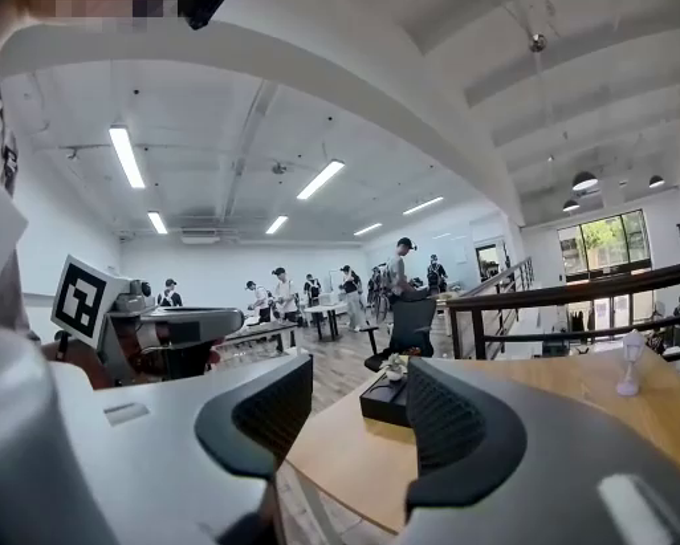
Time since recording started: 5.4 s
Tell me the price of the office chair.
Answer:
Can't tell from the photo.
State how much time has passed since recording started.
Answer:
5.4 seconds have passed since recording started.
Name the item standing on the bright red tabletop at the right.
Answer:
The tabletop is light wood, not red; a small white object stands on it.
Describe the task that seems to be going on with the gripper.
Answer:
Possibly handling items on a wooden table.
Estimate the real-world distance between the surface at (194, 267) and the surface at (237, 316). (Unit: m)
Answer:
6.37 meters
